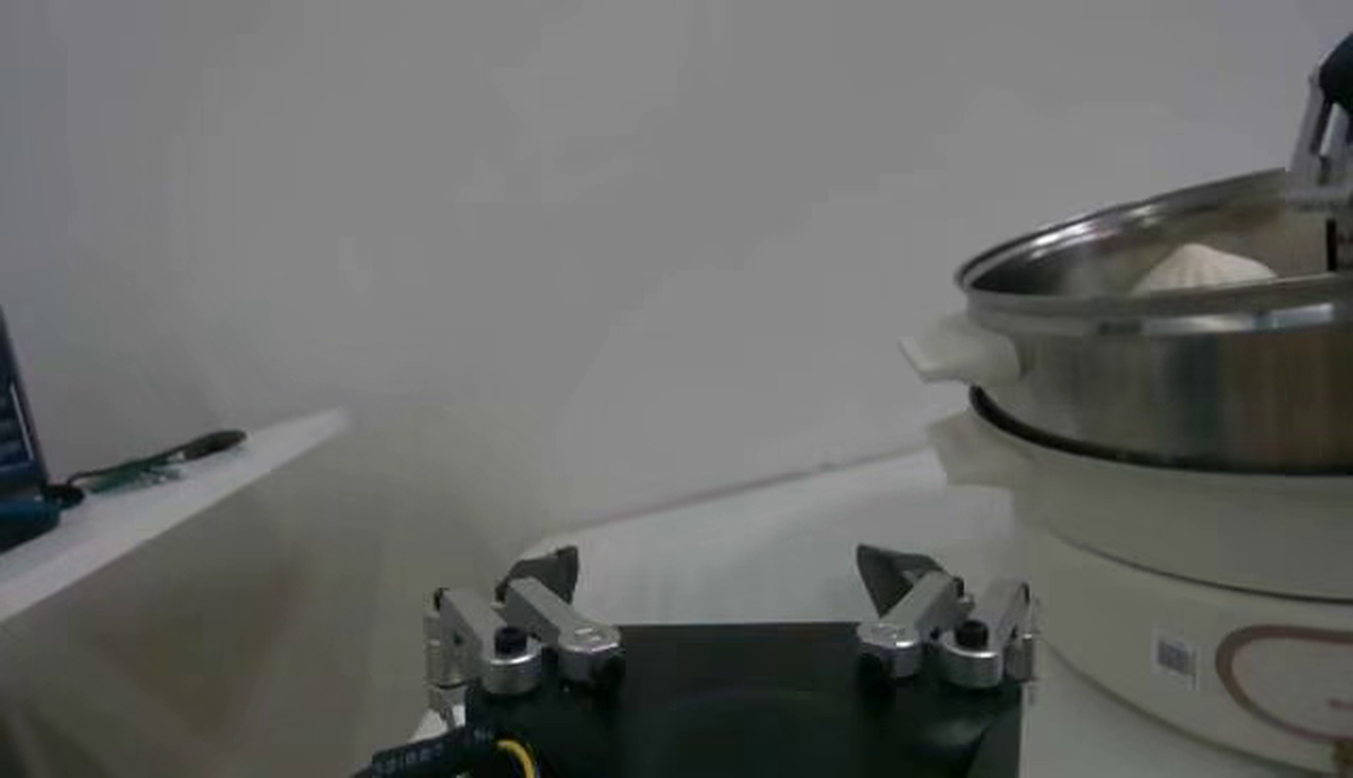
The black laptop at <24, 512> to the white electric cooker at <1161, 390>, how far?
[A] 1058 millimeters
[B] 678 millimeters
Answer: B
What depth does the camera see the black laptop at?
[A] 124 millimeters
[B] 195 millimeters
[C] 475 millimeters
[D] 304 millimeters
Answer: C
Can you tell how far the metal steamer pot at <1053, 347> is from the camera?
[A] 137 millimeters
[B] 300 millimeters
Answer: B
